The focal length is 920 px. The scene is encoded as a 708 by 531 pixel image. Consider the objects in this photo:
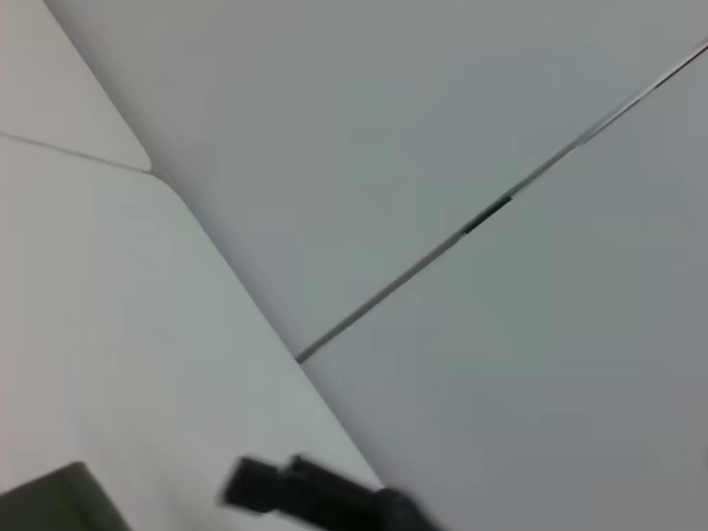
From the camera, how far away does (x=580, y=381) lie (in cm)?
64.0

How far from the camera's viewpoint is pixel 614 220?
2.075 feet

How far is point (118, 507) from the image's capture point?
0.389m

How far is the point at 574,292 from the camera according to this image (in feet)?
2.101

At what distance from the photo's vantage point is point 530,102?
2.122 ft

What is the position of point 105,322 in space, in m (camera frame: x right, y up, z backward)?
(-0.131, -0.030, -0.485)

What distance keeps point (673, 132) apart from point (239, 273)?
327mm

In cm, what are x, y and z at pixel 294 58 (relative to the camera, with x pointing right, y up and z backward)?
(-4.5, 15.7, -69.4)

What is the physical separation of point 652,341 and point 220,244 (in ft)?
1.060

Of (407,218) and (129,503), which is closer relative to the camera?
(129,503)

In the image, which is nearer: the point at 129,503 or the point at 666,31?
the point at 129,503

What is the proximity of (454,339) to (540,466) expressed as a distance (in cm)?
10.6

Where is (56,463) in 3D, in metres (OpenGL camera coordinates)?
(-0.121, -0.081, -0.375)

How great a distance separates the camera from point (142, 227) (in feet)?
2.013

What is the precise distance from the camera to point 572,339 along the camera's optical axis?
64.1 cm

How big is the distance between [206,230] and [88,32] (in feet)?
0.626

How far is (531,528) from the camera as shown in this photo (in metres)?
0.651

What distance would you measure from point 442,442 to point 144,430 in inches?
11.01

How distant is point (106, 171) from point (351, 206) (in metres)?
0.177

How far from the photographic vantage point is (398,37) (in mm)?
672

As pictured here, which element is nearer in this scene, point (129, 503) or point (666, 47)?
point (129, 503)
